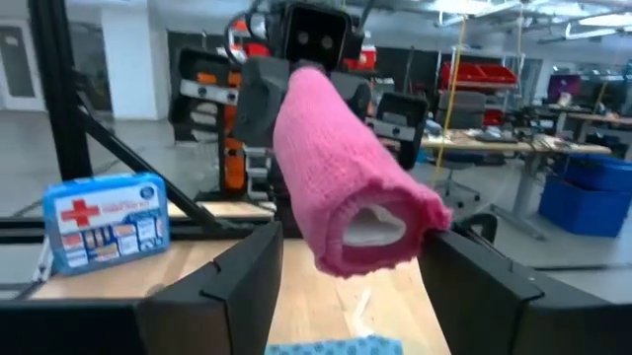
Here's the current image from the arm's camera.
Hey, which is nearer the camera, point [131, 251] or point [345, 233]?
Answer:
point [345, 233]
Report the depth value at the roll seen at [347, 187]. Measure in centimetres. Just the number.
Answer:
8.9
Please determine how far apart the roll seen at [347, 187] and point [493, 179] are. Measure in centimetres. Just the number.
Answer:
416.3
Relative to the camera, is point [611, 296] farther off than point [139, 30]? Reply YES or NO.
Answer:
NO
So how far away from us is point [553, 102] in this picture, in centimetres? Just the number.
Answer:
453.5
